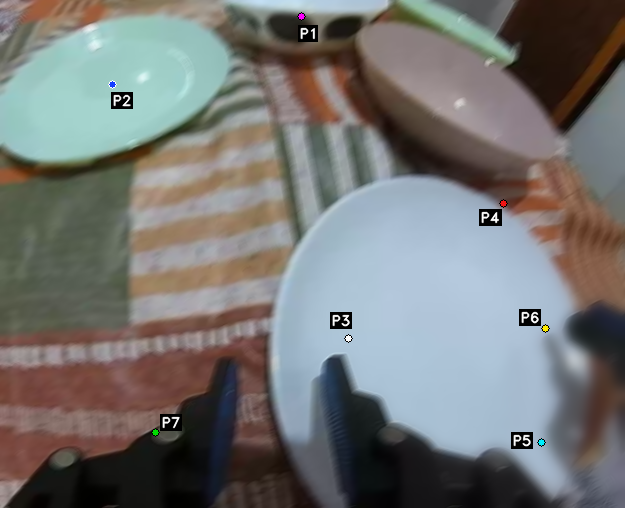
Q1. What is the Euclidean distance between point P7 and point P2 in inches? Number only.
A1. 9.6

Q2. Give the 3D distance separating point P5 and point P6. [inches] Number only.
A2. 2.5

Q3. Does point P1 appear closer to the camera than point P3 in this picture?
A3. no

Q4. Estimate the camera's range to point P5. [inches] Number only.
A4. 5.2

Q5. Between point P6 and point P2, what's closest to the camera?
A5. point P6

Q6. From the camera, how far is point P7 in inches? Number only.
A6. 2.8

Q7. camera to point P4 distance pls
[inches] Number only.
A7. 8.4

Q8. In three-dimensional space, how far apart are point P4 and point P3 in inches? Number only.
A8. 6.1

